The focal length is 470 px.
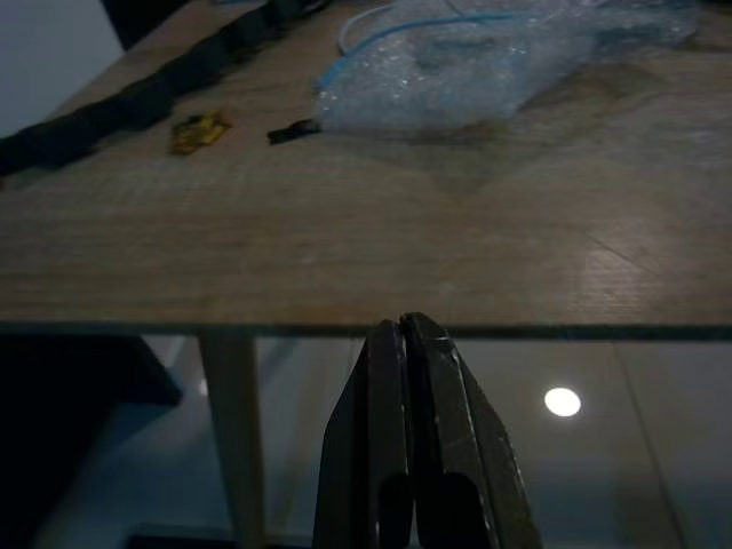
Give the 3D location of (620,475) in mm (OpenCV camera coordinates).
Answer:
(417, 342, 769)

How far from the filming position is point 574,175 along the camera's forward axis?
0.221 meters

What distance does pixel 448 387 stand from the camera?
78mm

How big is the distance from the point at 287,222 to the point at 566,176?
0.135 metres

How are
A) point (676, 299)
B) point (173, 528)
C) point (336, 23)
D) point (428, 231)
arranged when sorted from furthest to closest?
1. point (173, 528)
2. point (336, 23)
3. point (428, 231)
4. point (676, 299)

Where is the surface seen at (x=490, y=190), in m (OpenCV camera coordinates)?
(0.057, -0.038, 0.221)

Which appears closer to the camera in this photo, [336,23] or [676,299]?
[676,299]

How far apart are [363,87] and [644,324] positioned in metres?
0.200

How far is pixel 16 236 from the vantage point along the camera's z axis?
242mm

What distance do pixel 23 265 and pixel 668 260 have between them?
0.282 meters

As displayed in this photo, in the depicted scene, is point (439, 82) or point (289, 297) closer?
point (289, 297)

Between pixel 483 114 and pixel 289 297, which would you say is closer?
pixel 289 297

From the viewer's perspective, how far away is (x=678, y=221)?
0.189 meters

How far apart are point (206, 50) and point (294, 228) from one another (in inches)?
9.13

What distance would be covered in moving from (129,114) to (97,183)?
0.254 ft

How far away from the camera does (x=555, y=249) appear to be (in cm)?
18.7

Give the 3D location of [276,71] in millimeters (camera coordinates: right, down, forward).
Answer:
(-75, -159, 370)

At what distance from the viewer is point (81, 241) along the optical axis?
0.751 feet

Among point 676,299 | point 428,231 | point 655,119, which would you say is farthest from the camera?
point 655,119

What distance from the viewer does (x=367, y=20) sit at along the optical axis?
44.1 cm

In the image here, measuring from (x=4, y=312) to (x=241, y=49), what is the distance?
11.37 inches

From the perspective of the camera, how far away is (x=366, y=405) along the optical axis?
0.252ft

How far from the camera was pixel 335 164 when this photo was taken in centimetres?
25.3
